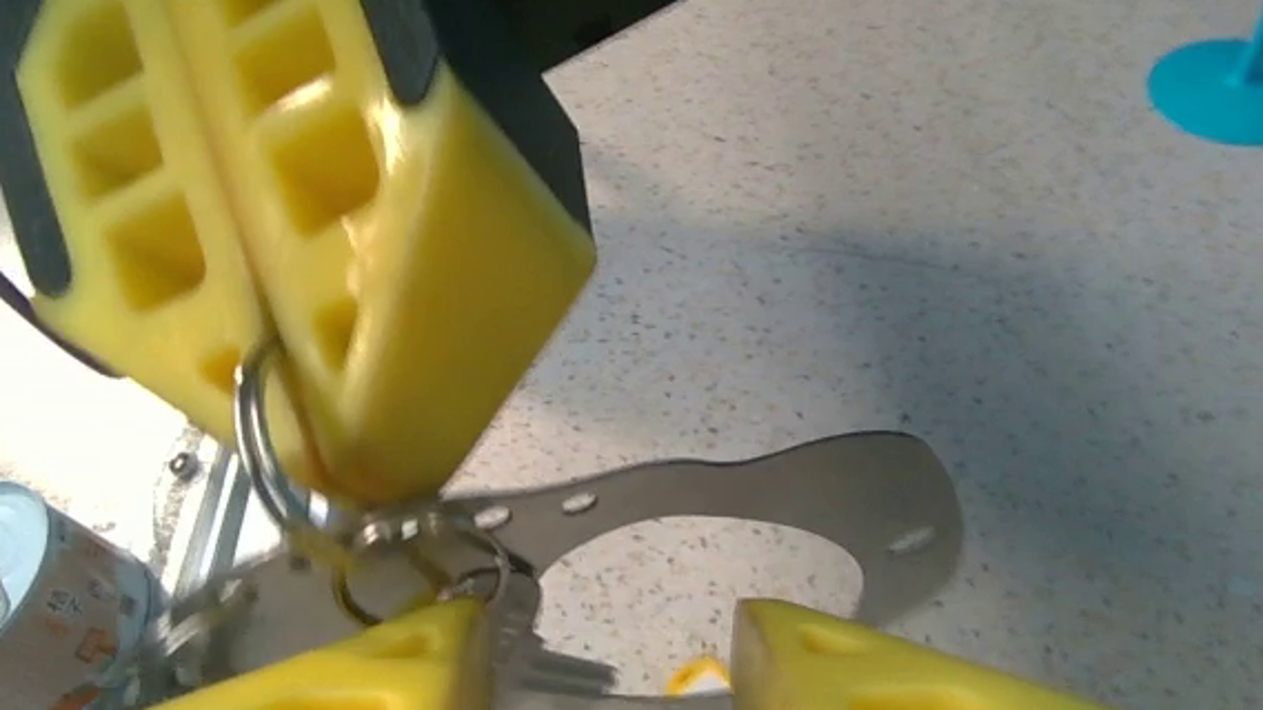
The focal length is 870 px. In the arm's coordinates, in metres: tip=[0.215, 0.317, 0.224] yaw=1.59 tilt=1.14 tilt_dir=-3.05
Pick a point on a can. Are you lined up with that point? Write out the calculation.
Can: at (16, 613)
Going straight down, the gripper lands: below the picture
Offset right in the picture: about -0.224 m
Offset up in the picture: about 0.072 m
Picture right, in the arm's axes = (cos(yaw), sin(yaw)) = (cos(1.59), sin(1.59)) = (-0.019, 1.000)
Picture up, in the arm's axes = (-sin(yaw), cos(yaw)) = (-1.000, -0.019)
Move = offset right * picture right + offset up * picture up = -0.224 * (-0.019, 1.000) + 0.072 * (-1.000, -0.019) = (-0.068, -0.225) m
Target = tip + move = (0.215, 0.317) + (-0.068, -0.225) = (0.147, 0.092) m
Length of the move = sqrt((-0.068)^2 + (-0.225)^2) = 0.235 m
Lined up (within 0.02 m)? 0.235 >= 0.02, so no
